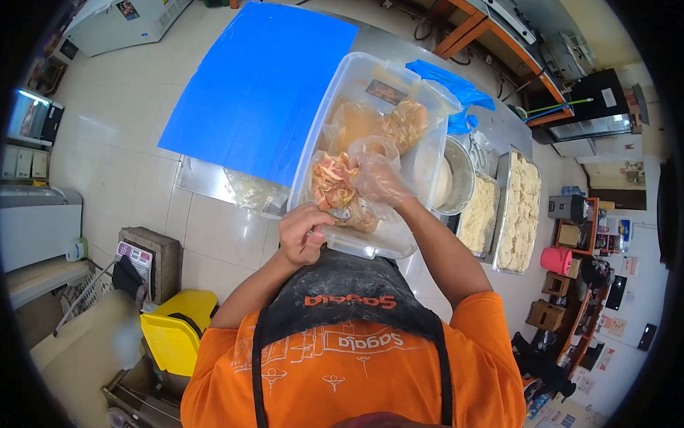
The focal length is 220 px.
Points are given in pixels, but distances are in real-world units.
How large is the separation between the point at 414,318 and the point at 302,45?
0.706 m

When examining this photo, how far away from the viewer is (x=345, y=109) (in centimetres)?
56.8

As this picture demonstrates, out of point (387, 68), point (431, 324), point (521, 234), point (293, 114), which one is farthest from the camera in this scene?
point (521, 234)

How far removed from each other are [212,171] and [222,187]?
0.058 metres

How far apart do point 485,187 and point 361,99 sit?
56.8cm

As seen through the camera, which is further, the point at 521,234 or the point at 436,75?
the point at 521,234

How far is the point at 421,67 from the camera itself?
633 mm

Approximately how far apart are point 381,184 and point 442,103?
265 mm

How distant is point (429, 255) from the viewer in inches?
14.67

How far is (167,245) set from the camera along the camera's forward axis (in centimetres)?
103.5

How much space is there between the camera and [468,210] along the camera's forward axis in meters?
0.695

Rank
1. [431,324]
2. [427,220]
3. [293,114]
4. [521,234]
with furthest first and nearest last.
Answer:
[521,234] > [293,114] > [427,220] > [431,324]

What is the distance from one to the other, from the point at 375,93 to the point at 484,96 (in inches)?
16.47

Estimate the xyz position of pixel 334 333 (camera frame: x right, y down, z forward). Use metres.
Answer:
(-0.009, 0.137, 0.228)

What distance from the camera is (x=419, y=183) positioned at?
0.491 metres

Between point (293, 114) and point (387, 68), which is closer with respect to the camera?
point (387, 68)

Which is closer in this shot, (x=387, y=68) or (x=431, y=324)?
(x=431, y=324)

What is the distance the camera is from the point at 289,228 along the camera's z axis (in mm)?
306

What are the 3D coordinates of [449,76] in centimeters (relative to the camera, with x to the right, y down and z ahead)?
(39.6, -49.9, 62.6)

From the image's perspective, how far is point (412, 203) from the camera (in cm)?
37.1

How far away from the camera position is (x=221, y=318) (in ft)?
1.131

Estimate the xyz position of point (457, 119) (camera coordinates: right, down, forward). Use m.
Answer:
(0.425, -0.344, 0.683)

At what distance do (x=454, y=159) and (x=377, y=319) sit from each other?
0.613 meters
